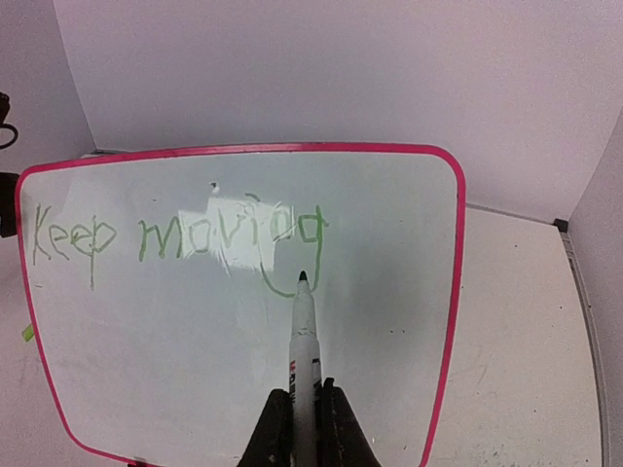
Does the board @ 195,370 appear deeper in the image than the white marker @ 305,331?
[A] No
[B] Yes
B
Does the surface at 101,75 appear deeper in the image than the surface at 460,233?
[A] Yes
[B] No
A
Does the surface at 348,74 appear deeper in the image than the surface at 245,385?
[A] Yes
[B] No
A
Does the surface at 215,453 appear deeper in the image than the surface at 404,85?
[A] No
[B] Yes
A
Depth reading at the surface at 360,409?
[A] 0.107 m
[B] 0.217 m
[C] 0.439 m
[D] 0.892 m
B
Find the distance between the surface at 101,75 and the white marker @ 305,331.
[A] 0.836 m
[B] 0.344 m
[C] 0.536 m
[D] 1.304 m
A
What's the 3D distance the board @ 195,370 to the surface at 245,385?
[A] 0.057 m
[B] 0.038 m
B
